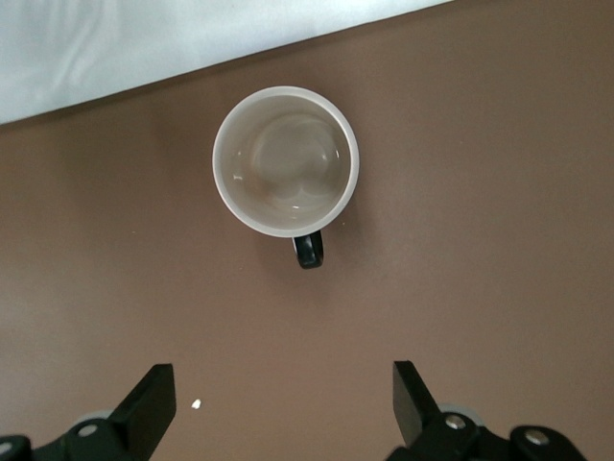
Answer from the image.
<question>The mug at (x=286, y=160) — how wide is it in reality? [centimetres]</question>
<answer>10.1 cm.</answer>
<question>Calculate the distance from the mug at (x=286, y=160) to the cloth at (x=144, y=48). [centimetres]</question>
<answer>15.6 cm.</answer>
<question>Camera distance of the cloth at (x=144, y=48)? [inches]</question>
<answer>12.5 in.</answer>
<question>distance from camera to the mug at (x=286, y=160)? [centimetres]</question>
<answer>32.4 cm.</answer>
